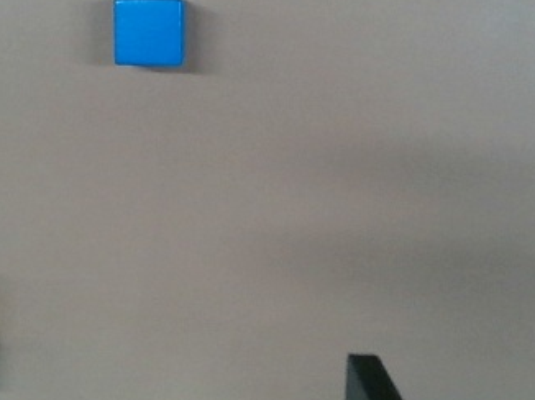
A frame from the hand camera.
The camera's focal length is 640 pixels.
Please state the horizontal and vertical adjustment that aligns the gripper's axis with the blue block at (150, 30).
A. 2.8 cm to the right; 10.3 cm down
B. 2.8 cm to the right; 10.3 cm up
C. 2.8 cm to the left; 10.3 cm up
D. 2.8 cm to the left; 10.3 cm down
C. 2.8 cm to the left; 10.3 cm up
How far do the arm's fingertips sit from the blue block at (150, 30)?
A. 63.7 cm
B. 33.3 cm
B. 33.3 cm
